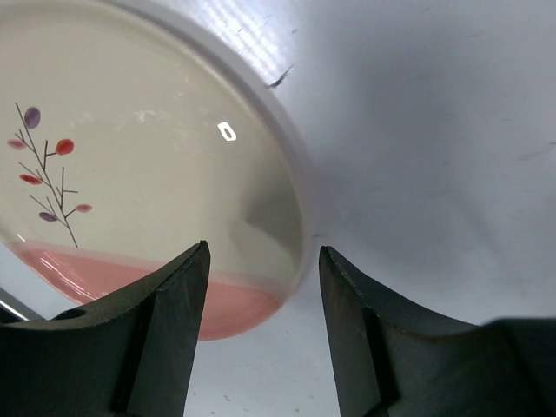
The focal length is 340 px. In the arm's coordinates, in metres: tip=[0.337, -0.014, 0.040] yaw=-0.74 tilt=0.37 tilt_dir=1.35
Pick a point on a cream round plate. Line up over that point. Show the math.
Cream round plate: pixel (142, 152)
Spot straight below the gripper: (277, 212)
Offset right in the image ≈ -0.072 m
Offset up in the image ≈ 0.027 m
Image right, in the arm's axes = (cos(yaw), sin(yaw)) = (cos(-0.74), sin(-0.74)) = (0.738, -0.674)
Image up, in the arm's axes = (-sin(yaw), cos(yaw)) = (0.674, 0.738)
Move = offset right × image right + offset up × image up = -0.072 × (0.738, -0.674) + 0.027 × (0.674, 0.738) = (-0.035, 0.068) m
New position = tip + move = (0.337, -0.014) + (-0.035, 0.068) = (0.302, 0.054) m
Length of the move = √((-0.035)² + 0.068²) = 0.076 m
Lined up before the move (within 0.02 m)? 0.076 ≥ 0.02, so no
